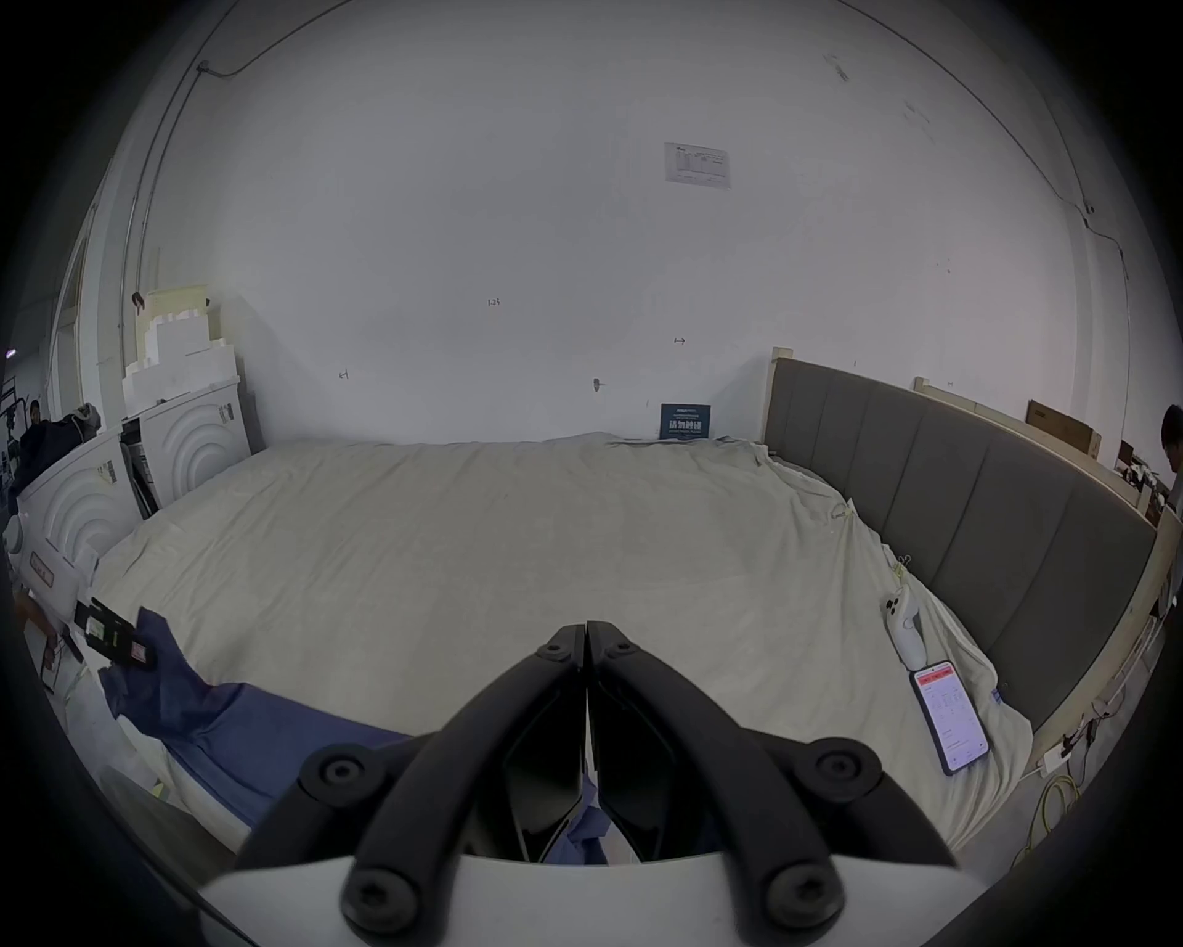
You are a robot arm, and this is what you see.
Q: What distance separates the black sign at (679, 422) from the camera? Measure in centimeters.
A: Estimated at 118.6 cm.
